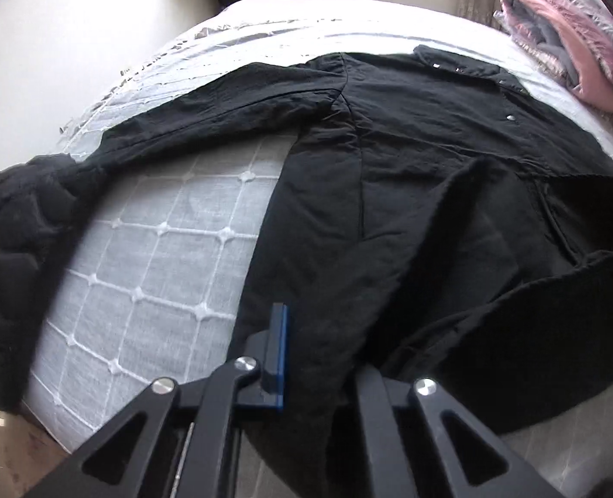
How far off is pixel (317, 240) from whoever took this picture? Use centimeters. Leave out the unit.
18.2
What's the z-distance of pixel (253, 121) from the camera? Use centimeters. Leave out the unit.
26.4
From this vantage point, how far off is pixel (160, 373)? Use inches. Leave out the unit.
6.4
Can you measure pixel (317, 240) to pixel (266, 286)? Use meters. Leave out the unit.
0.047
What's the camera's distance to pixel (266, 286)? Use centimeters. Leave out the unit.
17.2
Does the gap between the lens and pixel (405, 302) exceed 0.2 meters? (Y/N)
N
